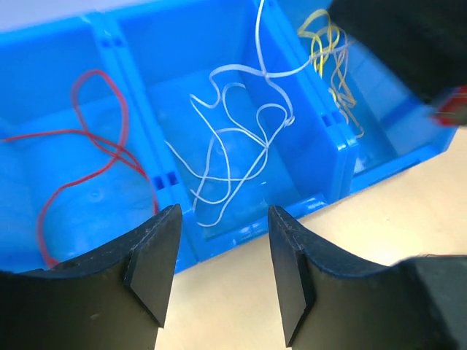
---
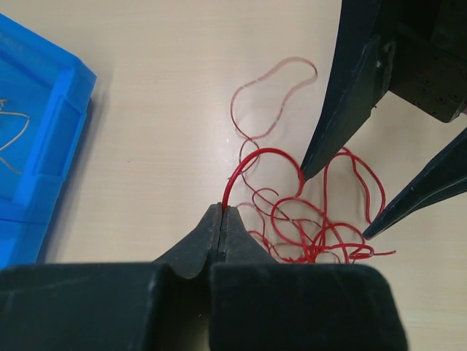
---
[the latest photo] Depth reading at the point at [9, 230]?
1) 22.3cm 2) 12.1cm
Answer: 1
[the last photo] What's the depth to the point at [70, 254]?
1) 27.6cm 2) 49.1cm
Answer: 1
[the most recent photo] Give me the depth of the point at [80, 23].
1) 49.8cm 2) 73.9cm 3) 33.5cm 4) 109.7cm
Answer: 3
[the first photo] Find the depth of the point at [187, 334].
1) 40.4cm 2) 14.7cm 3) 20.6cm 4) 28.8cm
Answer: 4
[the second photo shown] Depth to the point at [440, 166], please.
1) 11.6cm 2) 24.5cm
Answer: 1
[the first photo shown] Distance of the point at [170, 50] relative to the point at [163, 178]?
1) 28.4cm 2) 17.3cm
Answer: 2
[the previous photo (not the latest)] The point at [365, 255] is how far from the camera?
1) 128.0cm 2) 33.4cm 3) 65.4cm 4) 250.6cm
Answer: 2
